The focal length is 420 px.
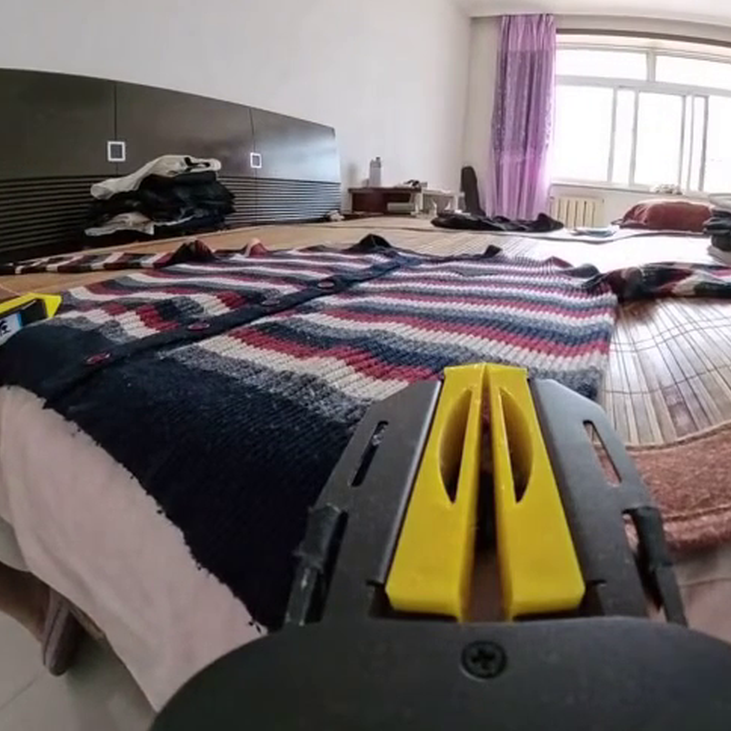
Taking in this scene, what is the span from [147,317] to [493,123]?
14.565 ft

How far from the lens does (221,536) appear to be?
0.154 metres

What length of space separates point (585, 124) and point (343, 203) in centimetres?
282.9

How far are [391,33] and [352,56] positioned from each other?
580 mm

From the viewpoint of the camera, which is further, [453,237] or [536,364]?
[453,237]

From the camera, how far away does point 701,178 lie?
298.6cm

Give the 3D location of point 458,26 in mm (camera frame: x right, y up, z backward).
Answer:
(709, 3388, -3369)

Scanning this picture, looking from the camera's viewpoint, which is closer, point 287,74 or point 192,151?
point 192,151

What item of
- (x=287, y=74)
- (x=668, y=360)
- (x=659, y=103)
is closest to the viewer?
(x=668, y=360)

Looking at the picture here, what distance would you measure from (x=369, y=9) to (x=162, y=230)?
2.382 m

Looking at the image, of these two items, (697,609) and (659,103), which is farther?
(659,103)

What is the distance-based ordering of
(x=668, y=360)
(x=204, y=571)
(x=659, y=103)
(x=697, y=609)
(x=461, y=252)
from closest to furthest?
1. (x=697, y=609)
2. (x=204, y=571)
3. (x=668, y=360)
4. (x=461, y=252)
5. (x=659, y=103)

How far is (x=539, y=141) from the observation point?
3592 millimetres

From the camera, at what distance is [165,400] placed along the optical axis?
21.5 centimetres

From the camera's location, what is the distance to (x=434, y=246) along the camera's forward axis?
0.870 metres

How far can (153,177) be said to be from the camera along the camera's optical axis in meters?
1.106

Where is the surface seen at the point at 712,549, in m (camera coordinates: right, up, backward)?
(0.105, -0.064, -0.098)

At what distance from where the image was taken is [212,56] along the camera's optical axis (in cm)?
159.5

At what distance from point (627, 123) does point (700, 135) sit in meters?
0.779

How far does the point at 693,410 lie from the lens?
0.161 metres

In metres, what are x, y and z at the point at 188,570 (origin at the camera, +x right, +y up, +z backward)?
(-0.070, -0.076, -0.149)

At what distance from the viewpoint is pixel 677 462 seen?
13.6 cm

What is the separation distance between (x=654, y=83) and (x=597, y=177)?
1208mm
